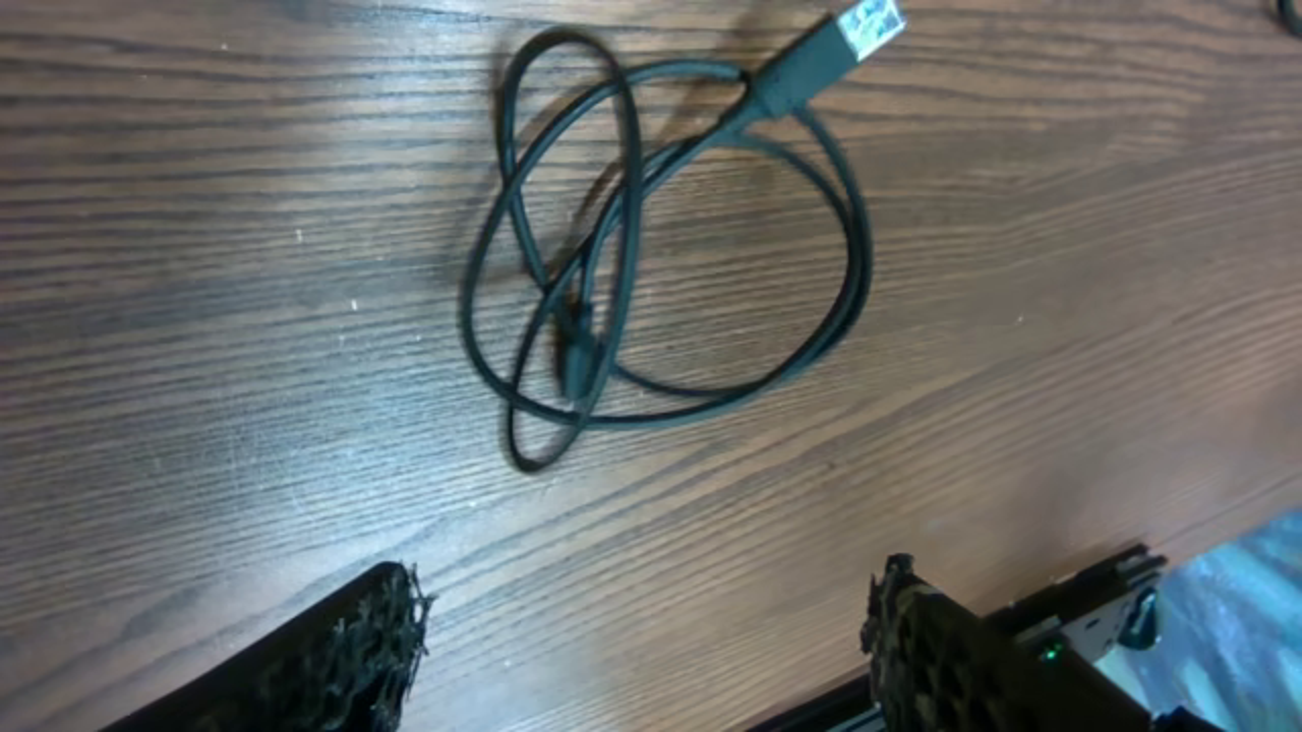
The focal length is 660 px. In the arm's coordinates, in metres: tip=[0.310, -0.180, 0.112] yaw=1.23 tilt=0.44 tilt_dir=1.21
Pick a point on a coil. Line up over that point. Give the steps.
Coil: pixel (652, 267)
Going straight down, the gripper lands at: (473, 311)
Error right in the picture: about 0.058 m
Error up in the picture: about 0.006 m
Picture right, in the arm's axes = (cos(yaw), sin(yaw)) = (cos(1.23), sin(1.23)) = (0.334, 0.942)
Picture up, in the arm's axes = (-sin(yaw), cos(yaw)) = (-0.942, 0.334)
Move = error right * picture right + error up * picture up = 0.058 * (0.334, 0.942) + 0.006 * (-0.942, 0.334) = (0.014, 0.057) m
Goal = tip + move = (0.310, -0.180) + (0.014, 0.057) = (0.324, -0.123) m
Distance to move = sqrt(0.014^2 + 0.057^2) = 0.059 m
Already lined up (within 0.02 m)? 0.059 >= 0.02, so no
